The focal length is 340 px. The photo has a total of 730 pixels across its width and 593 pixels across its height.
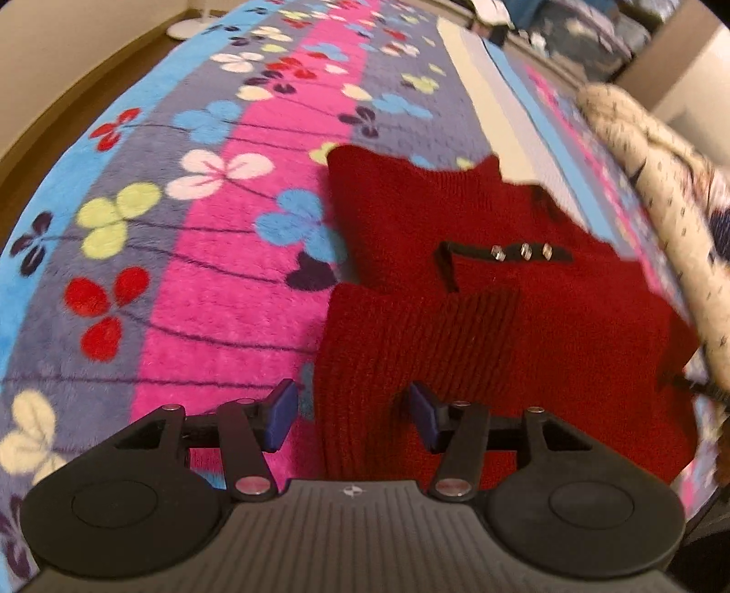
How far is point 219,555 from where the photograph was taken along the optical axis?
40 millimetres

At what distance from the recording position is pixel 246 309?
19.7 cm

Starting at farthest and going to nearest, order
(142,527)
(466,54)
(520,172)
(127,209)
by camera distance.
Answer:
(466,54) → (520,172) → (127,209) → (142,527)

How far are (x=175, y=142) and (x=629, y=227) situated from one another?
2.853ft

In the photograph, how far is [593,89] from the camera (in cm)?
95.2

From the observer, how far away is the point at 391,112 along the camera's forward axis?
1.253ft

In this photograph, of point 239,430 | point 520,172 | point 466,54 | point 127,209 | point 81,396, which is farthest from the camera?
point 466,54

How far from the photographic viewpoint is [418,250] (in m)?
0.21

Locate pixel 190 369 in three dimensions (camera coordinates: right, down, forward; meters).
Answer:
(-0.091, 0.035, 0.169)

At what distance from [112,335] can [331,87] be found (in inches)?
14.77

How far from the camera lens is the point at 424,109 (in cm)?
42.0

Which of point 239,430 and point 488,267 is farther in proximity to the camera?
point 488,267

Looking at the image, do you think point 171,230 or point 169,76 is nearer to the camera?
point 171,230

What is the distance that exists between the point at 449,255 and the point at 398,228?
0.125 ft

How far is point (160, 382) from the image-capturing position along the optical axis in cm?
15.9

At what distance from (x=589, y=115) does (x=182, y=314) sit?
157.3cm

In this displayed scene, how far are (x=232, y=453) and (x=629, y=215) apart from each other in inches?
38.83

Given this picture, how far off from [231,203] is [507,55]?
146.6cm

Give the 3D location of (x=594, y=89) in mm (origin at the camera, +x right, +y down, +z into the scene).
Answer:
(1006, -912, 950)

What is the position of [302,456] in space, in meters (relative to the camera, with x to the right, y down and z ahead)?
(-0.028, 0.081, 0.167)

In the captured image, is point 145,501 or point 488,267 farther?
point 488,267

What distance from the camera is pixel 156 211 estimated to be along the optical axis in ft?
0.67

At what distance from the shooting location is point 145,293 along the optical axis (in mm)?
177
